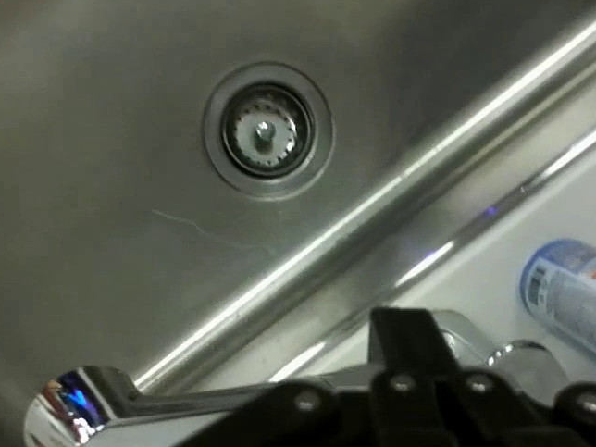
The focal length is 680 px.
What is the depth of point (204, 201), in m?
0.598
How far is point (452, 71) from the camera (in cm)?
59.1
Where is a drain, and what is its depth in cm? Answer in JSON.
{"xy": [267, 118], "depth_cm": 58.8}
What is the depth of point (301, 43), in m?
0.572
